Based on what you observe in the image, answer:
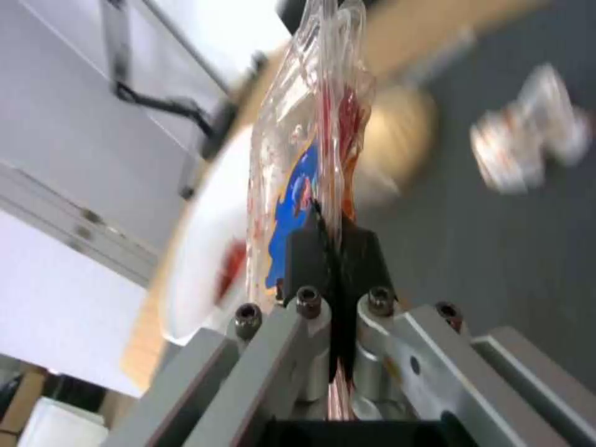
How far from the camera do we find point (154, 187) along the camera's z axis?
115.9cm

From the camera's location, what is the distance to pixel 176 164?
1.251 metres

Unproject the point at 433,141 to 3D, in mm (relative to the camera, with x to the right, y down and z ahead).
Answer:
(151, -69, 339)

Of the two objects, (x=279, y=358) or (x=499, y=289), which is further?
(x=499, y=289)

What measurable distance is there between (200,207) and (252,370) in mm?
443

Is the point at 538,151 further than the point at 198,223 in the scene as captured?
No

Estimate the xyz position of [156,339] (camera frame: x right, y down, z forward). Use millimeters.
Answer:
(-319, 193, 671)

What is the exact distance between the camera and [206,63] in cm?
93.0

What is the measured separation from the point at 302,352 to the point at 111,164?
1.209 metres

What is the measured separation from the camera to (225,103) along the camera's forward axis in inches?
39.05

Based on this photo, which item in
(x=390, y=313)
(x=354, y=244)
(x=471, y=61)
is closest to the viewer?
(x=390, y=313)

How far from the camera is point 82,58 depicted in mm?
1041

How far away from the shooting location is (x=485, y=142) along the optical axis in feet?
0.895

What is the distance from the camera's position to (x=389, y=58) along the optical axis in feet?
1.536

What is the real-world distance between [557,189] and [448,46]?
0.696 feet

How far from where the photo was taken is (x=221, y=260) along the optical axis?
0.486 meters

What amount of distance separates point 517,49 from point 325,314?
34.3 centimetres
